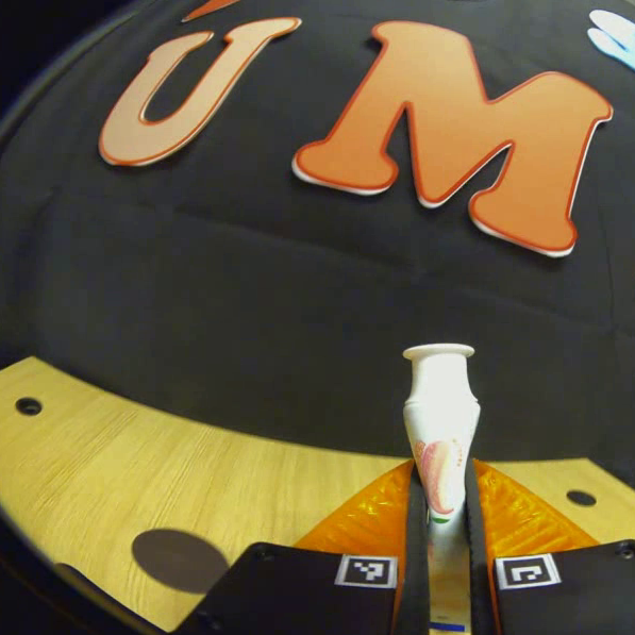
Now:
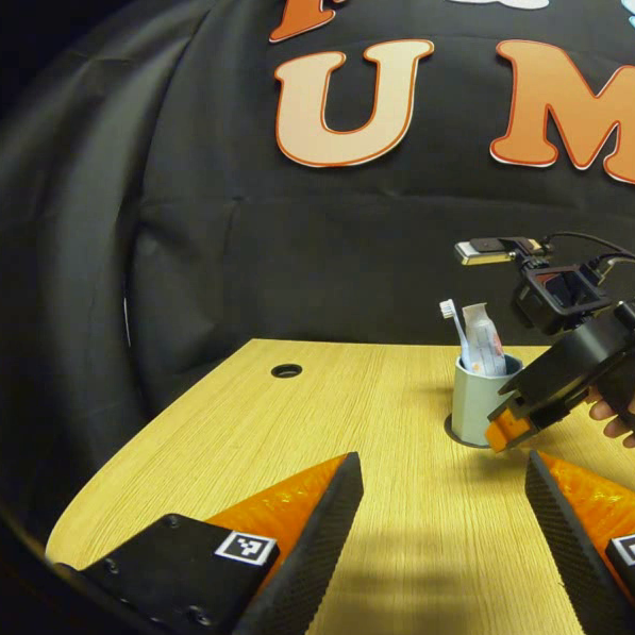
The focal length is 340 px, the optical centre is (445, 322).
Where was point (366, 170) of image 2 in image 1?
[149, 174]
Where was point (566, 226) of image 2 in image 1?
[385, 295]
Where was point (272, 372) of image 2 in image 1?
[17, 404]
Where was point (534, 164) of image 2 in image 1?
[354, 188]
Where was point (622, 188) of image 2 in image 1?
[494, 247]
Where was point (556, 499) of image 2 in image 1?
on the gripper
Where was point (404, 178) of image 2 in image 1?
[185, 189]
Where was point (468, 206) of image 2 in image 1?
[248, 243]
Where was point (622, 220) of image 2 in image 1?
[480, 293]
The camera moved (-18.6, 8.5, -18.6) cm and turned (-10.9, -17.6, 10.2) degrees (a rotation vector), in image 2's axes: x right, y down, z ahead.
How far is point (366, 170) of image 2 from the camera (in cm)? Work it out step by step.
In image 1: (149, 174)
Lens distortion: too large to triangulate
Estimated depth ≈ 52.5 cm
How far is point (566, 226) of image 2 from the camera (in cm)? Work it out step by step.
In image 1: (385, 295)
Lens distortion: too large to triangulate
Estimated depth ≈ 57.4 cm
